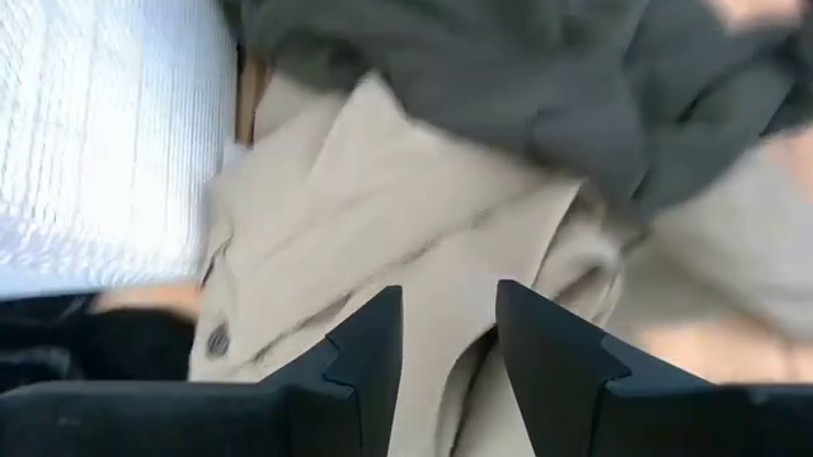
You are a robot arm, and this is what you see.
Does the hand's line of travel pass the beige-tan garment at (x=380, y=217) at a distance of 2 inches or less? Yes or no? Yes.
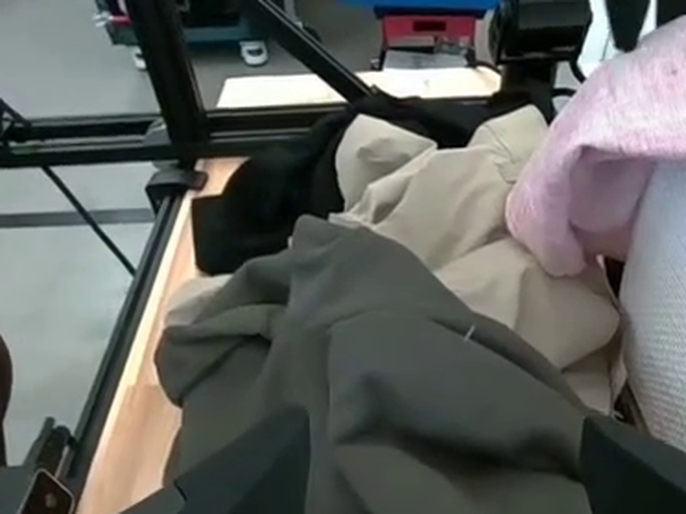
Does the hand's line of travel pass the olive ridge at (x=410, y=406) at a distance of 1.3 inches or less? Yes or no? No.
